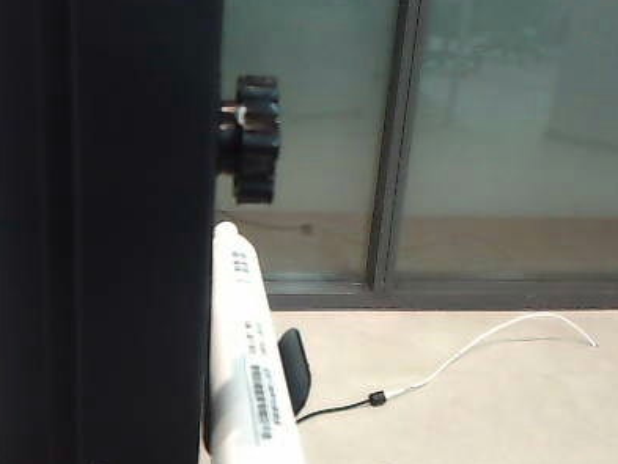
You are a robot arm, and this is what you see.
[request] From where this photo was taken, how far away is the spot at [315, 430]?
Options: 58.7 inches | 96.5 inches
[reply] 58.7 inches
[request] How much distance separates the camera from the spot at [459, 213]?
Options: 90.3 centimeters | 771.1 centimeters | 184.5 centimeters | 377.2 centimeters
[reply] 184.5 centimeters
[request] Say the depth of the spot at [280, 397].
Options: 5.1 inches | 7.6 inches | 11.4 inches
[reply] 5.1 inches
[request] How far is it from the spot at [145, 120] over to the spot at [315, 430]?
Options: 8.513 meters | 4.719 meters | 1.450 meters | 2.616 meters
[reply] 1.450 meters
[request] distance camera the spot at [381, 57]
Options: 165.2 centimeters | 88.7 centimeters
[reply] 165.2 centimeters
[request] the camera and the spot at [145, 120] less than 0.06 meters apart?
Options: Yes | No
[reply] No
